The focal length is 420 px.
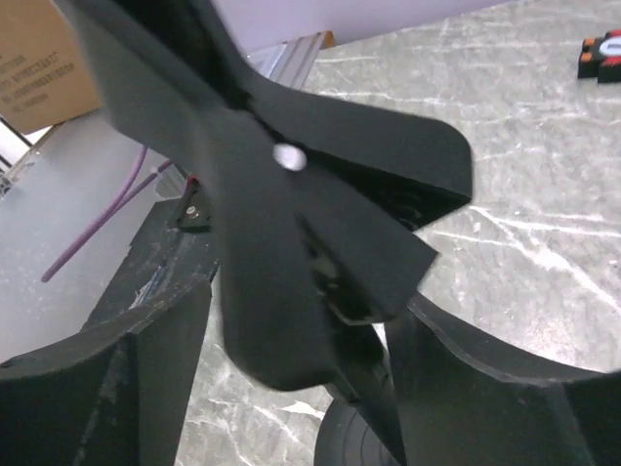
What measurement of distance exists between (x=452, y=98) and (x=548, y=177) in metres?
0.15

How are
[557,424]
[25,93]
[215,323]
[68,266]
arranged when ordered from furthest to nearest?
[25,93] → [68,266] → [215,323] → [557,424]

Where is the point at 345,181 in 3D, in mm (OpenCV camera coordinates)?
(7, -10, 86)

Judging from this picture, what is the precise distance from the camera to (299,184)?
0.08 m

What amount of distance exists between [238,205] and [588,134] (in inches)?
13.58

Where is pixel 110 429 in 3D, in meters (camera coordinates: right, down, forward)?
(-0.037, 0.037, 0.079)

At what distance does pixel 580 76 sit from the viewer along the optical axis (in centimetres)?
37.0

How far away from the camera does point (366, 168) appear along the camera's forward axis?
8.3cm

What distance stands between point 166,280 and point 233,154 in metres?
0.34

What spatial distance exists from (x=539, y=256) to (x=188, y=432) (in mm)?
258

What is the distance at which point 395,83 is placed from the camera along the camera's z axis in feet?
1.57

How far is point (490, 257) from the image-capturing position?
286 millimetres

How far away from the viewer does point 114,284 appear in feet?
1.35

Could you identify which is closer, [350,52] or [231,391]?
[231,391]

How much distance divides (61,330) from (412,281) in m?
0.41

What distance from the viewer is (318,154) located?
82 millimetres

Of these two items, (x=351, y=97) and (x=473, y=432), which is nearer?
(x=473, y=432)

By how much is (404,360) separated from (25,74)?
2.969ft

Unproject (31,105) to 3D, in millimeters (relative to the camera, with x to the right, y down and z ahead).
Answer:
(-547, -251, 821)

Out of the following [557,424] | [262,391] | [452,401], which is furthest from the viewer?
[262,391]

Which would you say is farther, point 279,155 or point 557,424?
point 279,155

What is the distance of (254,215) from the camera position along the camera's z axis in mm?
78

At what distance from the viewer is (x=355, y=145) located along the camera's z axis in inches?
3.31
